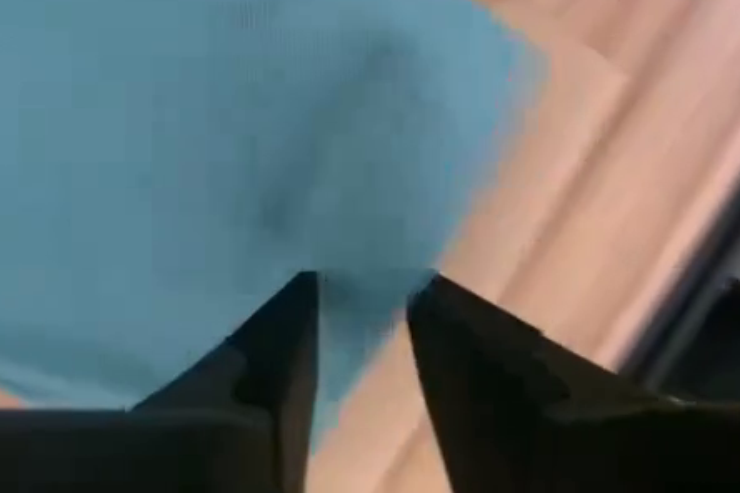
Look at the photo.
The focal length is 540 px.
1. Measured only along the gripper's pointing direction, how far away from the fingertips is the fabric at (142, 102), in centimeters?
1.4 cm
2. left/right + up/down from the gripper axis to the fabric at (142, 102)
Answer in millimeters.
left by 46 mm / up by 37 mm
